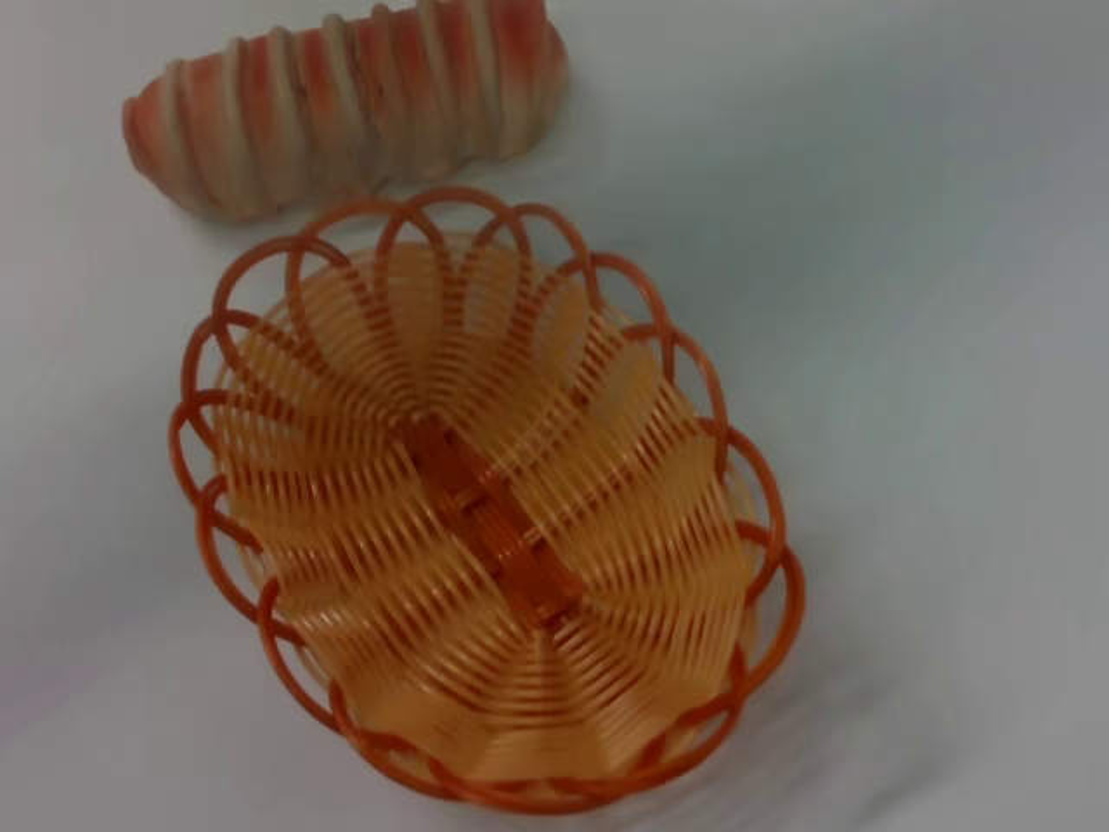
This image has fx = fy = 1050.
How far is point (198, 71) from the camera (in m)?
0.340
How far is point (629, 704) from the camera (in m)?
0.238
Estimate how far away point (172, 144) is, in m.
0.334
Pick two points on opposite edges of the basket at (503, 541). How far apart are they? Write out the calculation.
Actual size ≈ 12.1 cm
Edges: (259, 627), (714, 373)
Size in the image = √((714 − 259)² + (627 − 373)²) = 521 px
